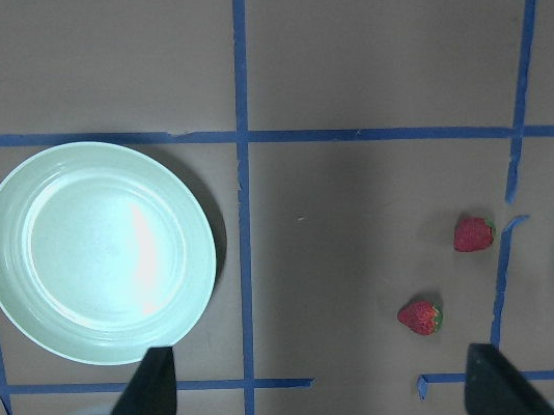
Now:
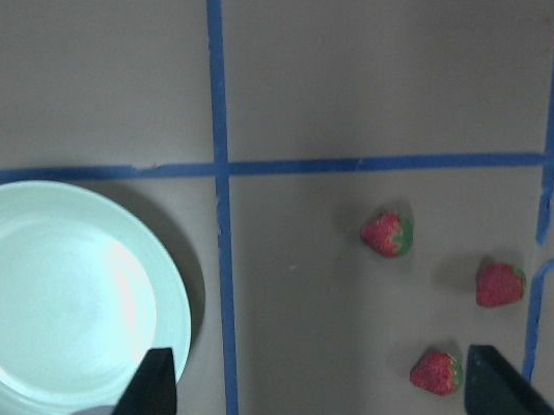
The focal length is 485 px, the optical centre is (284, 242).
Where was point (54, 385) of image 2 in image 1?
[99, 316]
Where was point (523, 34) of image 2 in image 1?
[496, 25]
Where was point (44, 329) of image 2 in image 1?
[91, 268]
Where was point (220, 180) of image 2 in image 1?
[241, 145]
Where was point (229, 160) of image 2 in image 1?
[249, 129]
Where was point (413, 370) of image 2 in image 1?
[400, 311]
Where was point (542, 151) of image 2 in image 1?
[510, 126]
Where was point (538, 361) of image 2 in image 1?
[505, 303]
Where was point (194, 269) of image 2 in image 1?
[218, 219]
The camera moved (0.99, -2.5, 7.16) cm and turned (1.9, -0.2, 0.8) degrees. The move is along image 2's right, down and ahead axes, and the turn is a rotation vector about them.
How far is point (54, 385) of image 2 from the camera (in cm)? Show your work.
Same point in image 1: (99, 316)
Lens distortion: small
With the camera's turn undone = (99, 316) rotated by (-1.9, 0.2, -0.8) degrees = (101, 335)
Shift in y = 335 - 385 = -50 px
Pixels from centre = 335 - 242 = 93 px
Depth = (focal length × move down - pixels from centre × move ahead) / shift = (485 × (-2.5) - 93 × 7.16) / (-50) = (-1212.5 - 665.88) / (-50) = -1878.38 / (-50) = 37.6 cm
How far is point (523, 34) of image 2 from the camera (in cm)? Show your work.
Same point in image 1: (496, 25)
Lens distortion: small
With the camera's turn undone = (496, 25) rotated by (-1.9, 0.2, -0.8) degrees = (492, 41)
Shift in x = 492 - 523 = -31 px
Pixels from centre = 492 - 284 = 208 px
Depth = (focal length × move right - pixels from centre × move ahead) / shift = (485 × 0.99 - 208 × 7.16) / (-31) = (480.15 - 1489.28) / (-31) = -1009.13 / (-31) = 32.6 cm
